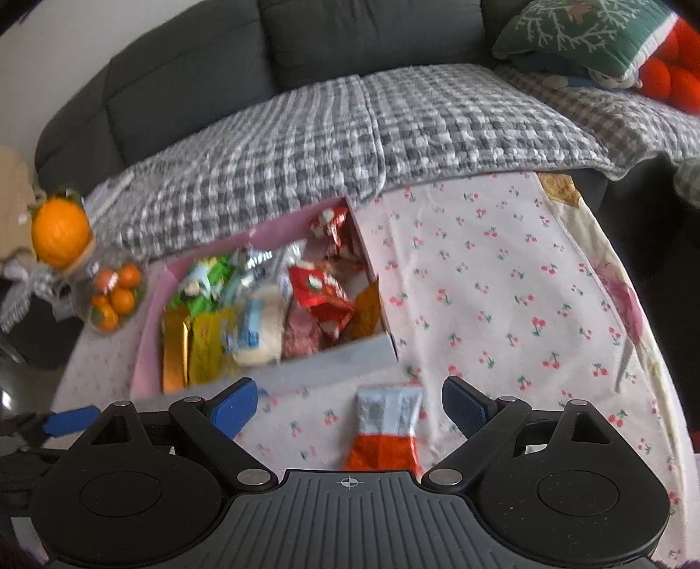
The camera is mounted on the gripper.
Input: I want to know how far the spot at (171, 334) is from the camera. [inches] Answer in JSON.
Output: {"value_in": 11.7}
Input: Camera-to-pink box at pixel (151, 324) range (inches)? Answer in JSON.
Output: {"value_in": 12.6}
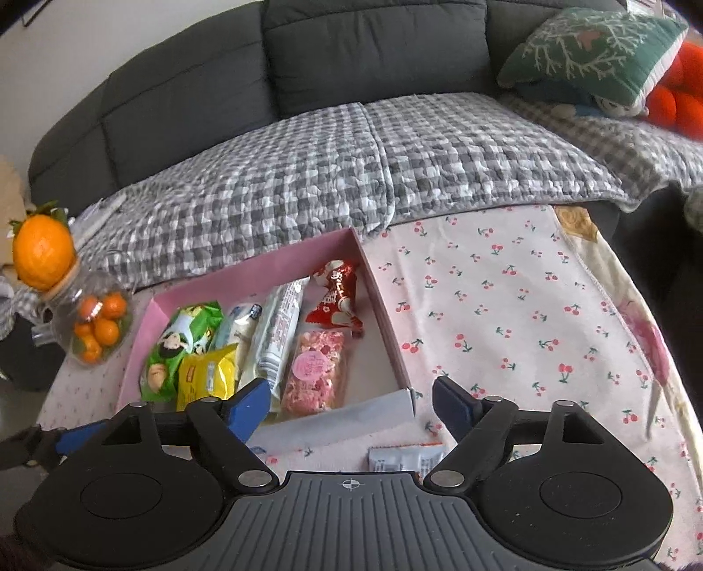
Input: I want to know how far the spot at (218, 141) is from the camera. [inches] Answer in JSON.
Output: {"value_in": 29.7}
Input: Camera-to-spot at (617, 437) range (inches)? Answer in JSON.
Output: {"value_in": 6.4}
